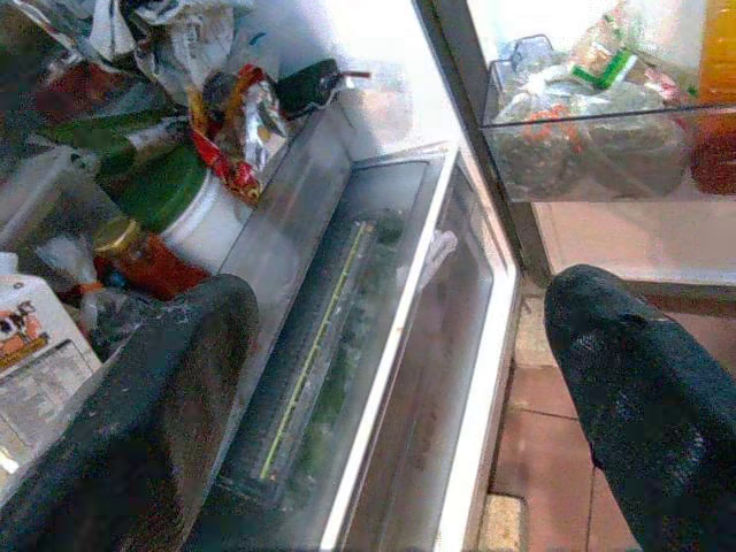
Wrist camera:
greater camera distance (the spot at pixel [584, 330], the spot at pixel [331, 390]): The spot at pixel [331, 390].
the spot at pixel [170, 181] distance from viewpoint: 0.408 m.
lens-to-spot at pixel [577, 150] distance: 0.335 m.
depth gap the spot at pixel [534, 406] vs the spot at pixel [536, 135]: 0.373 m.
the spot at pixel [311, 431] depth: 0.424 m.
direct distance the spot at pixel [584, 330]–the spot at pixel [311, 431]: 0.377 m.
